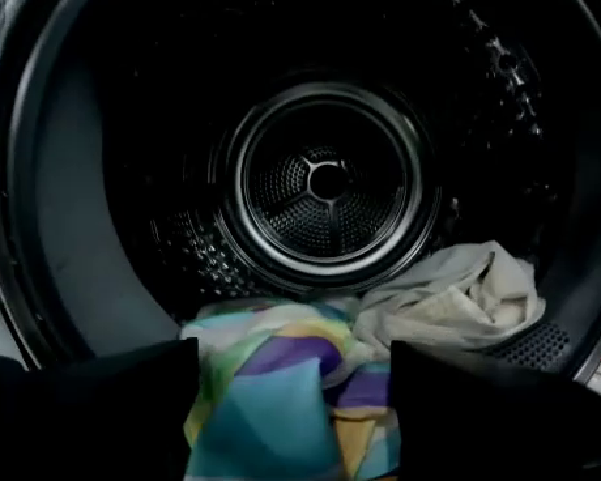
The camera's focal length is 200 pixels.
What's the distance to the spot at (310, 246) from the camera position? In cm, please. 50.8 centimeters
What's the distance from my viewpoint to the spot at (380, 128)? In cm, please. 44.5 centimeters
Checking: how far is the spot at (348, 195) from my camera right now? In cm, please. 49.5 centimeters
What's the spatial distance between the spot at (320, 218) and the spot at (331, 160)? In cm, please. 15.3 centimeters
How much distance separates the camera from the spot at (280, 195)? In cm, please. 49.7 centimeters
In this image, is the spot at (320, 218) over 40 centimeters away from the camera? Yes
